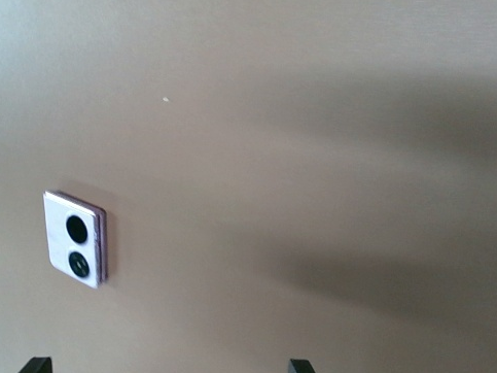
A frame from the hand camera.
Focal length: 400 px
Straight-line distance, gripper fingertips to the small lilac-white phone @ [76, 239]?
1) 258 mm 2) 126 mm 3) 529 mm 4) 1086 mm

1

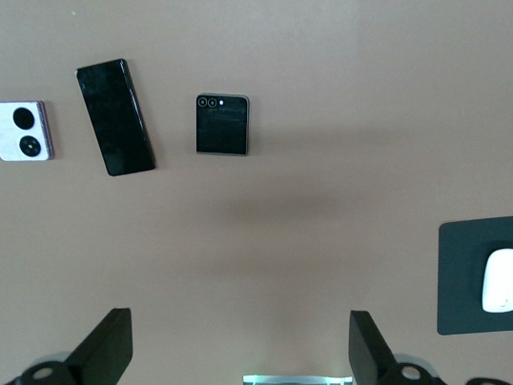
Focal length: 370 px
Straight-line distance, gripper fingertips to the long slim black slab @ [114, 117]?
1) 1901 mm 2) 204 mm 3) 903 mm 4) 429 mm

4

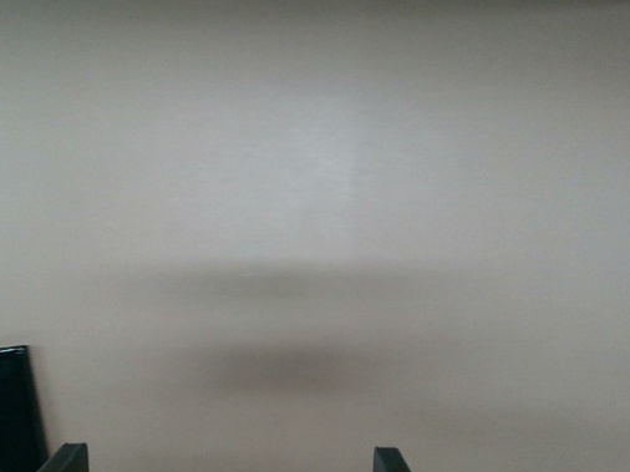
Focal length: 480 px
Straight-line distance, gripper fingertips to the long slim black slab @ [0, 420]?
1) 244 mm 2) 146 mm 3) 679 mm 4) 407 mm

4

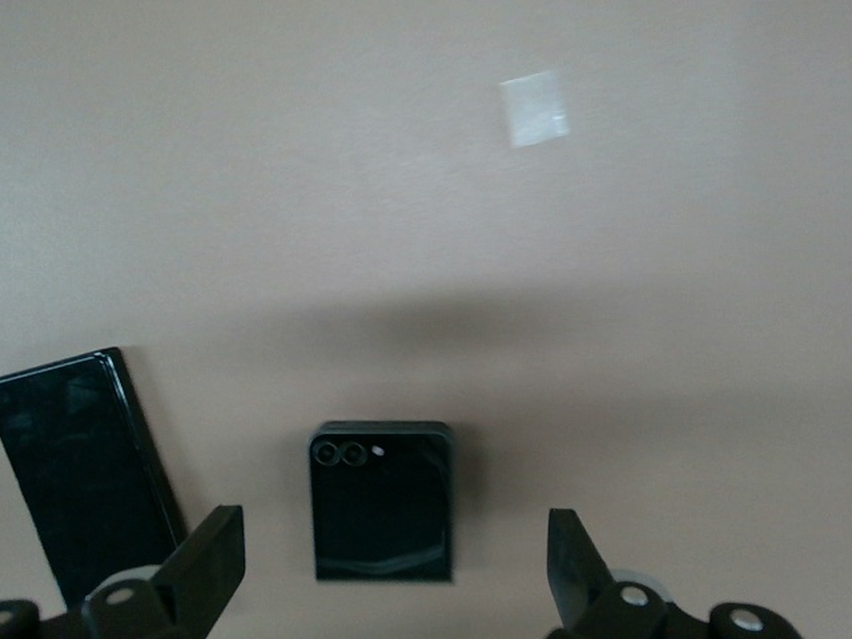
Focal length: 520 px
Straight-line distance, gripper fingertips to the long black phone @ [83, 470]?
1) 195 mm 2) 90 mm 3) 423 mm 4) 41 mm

1

